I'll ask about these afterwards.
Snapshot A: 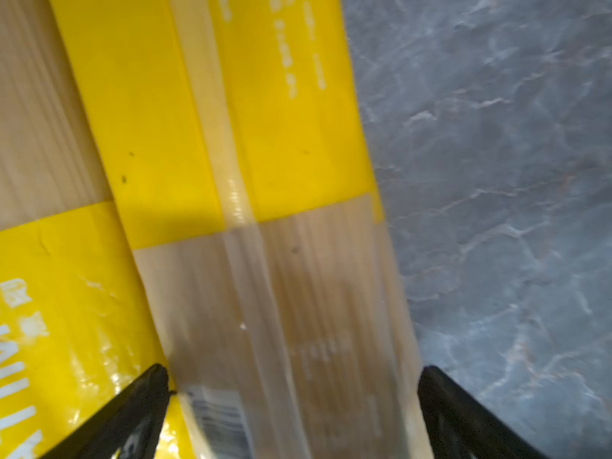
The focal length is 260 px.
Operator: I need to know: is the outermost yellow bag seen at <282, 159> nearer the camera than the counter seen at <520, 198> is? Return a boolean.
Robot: True
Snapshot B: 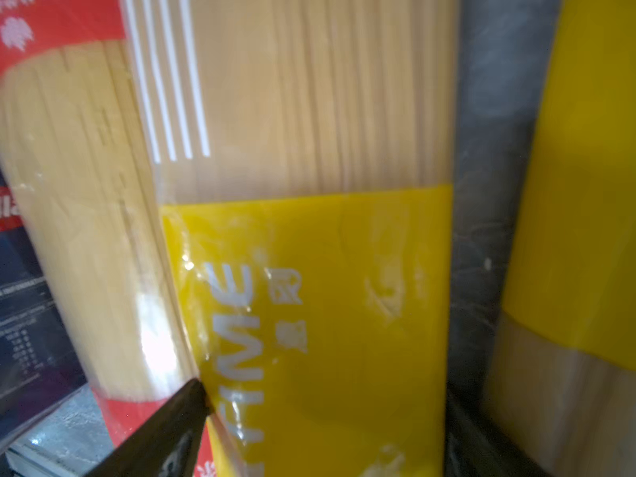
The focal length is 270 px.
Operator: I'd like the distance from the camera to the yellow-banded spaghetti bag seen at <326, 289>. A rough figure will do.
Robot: I'd say 7 centimeters.
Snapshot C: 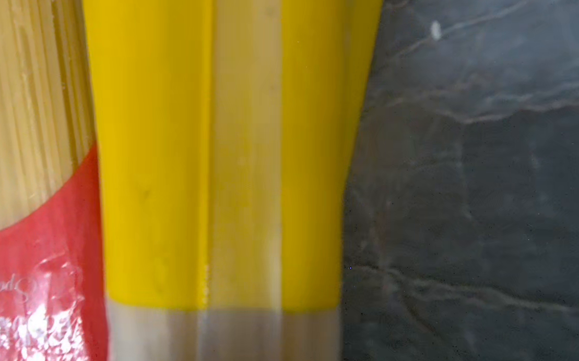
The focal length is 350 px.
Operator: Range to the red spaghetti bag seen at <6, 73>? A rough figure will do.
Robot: About 11 centimeters.
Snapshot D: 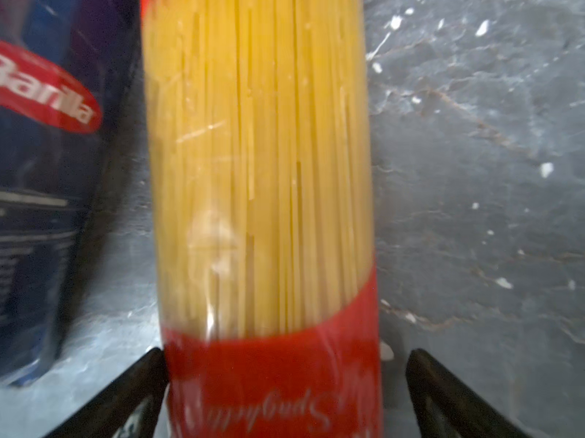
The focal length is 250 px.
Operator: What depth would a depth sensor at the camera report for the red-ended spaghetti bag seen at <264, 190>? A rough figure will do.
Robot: Looks like 7 centimeters.
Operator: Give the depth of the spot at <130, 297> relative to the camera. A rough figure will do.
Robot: 10 centimeters, roughly.
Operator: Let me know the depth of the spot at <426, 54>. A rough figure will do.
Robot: Approximately 11 centimeters.
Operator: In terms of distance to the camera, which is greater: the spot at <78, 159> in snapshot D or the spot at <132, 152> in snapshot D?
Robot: My answer is the spot at <132, 152> in snapshot D.
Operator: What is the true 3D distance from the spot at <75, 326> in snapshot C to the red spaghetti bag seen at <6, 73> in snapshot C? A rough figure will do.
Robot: I get 9 centimeters.
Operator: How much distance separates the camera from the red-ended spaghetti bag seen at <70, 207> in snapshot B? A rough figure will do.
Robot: Around 9 centimeters.
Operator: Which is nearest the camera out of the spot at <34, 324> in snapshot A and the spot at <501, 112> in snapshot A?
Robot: the spot at <34, 324> in snapshot A
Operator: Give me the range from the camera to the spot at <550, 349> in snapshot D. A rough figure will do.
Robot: Looks like 10 centimeters.
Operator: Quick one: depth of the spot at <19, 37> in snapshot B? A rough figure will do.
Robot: Estimated at 8 centimeters.
